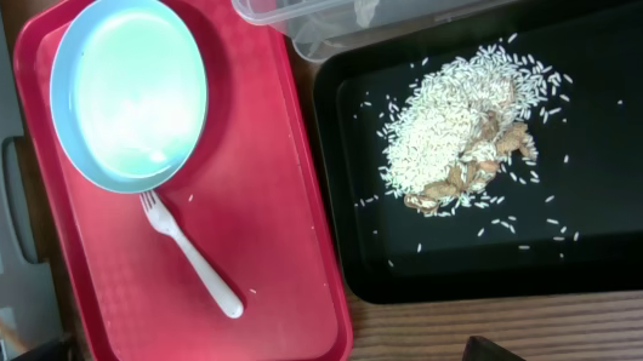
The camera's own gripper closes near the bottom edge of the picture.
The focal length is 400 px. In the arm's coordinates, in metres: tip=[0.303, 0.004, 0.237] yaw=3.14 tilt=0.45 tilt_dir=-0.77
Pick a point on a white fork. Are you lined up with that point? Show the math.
White fork: at (160, 218)
Where the gripper would land: (370, 217)
Gap right in the picture ≈ -0.201 m
Gap up in the picture ≈ -0.010 m
Picture right, in the arm's axes = (cos(yaw), sin(yaw)) = (cos(3.14), sin(3.14)) = (-1.000, 0.002)
Picture up, in the arm's axes = (-sin(yaw), cos(yaw)) = (-0.002, -1.000)
Move = gap right × picture right + gap up × picture up = -0.201 × (-1.000, 0.002) + (-0.010) × (-0.002, -1.000) = (0.201, 0.010) m
New position = tip + move = (0.303, 0.004) + (0.201, 0.010) = (0.504, 0.014) m
Length of the move = √(0.201² + 0.010²) = 0.201 m
Lined up (within 0.02 m)? 0.201 ≥ 0.02, so no
